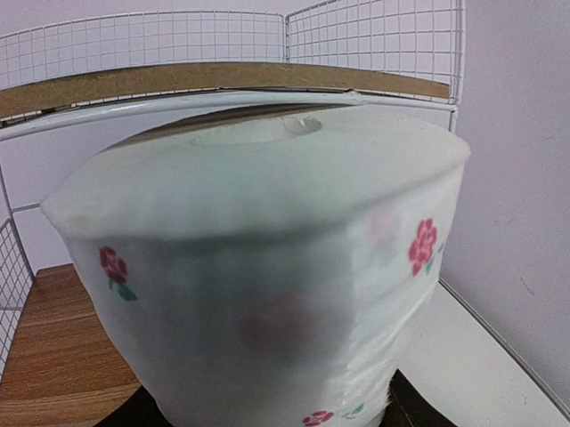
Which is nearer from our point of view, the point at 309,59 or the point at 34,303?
the point at 34,303

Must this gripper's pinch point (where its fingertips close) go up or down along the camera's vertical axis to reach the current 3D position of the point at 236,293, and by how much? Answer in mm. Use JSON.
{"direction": "up", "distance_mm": 43}

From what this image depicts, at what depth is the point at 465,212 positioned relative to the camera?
56.9 cm

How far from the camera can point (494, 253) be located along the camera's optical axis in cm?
49.0

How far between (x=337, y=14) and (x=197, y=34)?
0.242 meters

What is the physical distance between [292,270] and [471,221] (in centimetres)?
66.3

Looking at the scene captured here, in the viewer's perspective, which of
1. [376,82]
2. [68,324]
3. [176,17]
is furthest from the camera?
[176,17]

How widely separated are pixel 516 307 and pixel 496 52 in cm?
48.9

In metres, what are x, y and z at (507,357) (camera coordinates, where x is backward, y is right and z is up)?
(-0.393, 0.419, -0.271)

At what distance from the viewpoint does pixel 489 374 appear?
36.9 centimetres

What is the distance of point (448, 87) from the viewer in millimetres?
134

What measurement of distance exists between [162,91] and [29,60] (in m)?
0.448

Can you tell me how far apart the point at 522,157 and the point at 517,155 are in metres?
0.014

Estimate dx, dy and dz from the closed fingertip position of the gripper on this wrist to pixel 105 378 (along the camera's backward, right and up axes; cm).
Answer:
(-5.5, -10.7, -5.4)

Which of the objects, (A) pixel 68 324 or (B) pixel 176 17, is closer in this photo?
(A) pixel 68 324

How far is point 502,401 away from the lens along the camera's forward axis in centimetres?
31.6

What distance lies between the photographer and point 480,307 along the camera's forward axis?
0.519m

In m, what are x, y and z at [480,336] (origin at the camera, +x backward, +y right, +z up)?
(-0.451, 0.387, -0.244)

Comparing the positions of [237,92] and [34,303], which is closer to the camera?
[237,92]

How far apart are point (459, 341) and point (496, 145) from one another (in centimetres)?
37.6

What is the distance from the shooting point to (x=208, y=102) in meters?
0.088

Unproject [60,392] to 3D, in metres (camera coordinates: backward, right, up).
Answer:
(-0.131, -0.135, -0.115)

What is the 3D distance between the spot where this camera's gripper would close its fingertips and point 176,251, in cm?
7.7

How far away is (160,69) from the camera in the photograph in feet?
0.274

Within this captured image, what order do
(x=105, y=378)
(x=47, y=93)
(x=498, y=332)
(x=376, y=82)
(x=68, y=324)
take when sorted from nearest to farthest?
(x=47, y=93)
(x=376, y=82)
(x=105, y=378)
(x=68, y=324)
(x=498, y=332)

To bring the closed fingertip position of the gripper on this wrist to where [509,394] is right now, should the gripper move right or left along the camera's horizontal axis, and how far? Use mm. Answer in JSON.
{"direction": "right", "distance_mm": 377}

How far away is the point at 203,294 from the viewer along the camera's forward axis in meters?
0.035
